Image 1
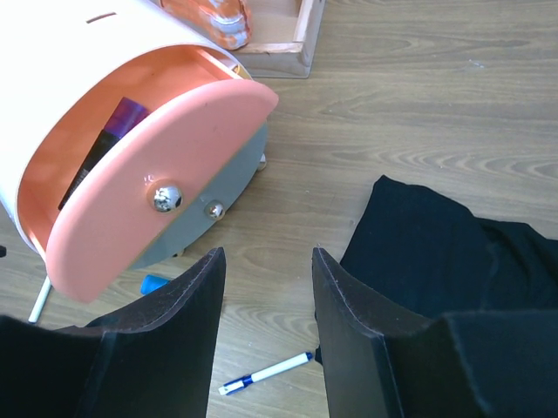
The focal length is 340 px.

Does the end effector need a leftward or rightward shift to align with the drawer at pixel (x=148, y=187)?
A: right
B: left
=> B
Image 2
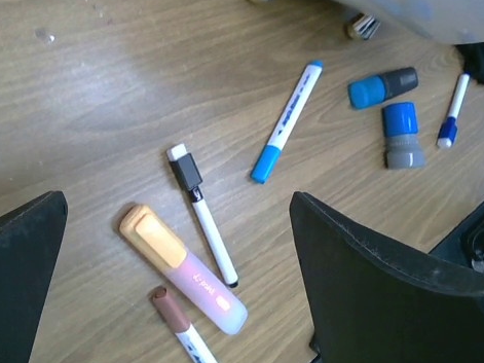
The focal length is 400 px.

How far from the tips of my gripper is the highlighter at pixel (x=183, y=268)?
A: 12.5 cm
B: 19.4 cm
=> A
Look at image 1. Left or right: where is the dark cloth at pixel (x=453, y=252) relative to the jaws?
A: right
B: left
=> A
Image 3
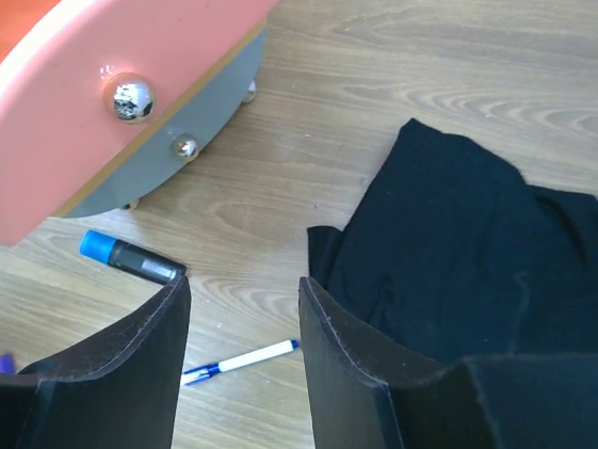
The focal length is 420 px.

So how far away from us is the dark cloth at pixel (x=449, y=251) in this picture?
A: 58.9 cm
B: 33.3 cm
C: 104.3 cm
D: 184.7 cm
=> B
